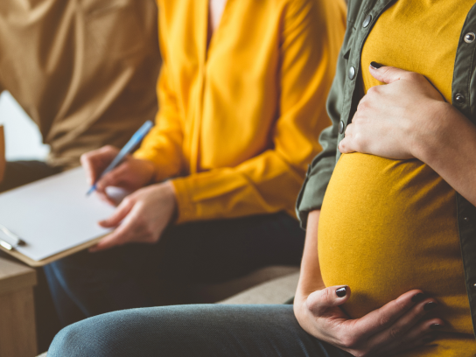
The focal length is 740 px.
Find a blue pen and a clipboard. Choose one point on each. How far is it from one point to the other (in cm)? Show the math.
Blue pen: at (125, 150), depth ~ 115.1 cm
Clipboard: at (39, 218), depth ~ 103.6 cm
Difference across the image ~ 14.9 cm
Depth difference = 115.1 - 103.6 = 11.5 cm
Total distance = sqrt(difference across the image**2 + depth difference**2) = sqrt(14.9**2 + 11.5**2) = 18.8 cm
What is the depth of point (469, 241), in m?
0.719
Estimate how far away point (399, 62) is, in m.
0.780
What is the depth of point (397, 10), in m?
0.788
